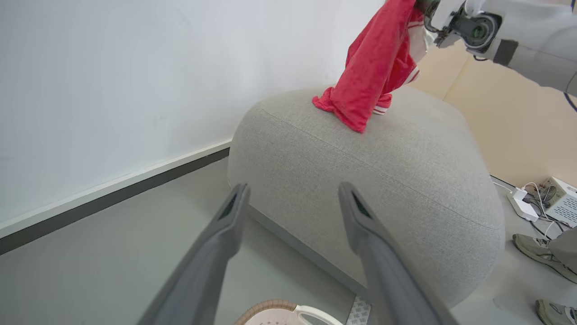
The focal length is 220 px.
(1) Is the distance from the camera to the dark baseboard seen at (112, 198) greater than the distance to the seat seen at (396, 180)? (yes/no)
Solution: Yes.
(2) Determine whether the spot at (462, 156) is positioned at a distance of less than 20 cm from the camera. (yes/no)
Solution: No.
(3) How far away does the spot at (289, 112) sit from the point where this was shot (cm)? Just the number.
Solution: 48.2
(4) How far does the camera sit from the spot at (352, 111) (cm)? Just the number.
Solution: 41.3
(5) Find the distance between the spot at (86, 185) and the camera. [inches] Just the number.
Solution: 18.5
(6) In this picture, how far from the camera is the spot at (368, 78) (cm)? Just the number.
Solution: 38.6
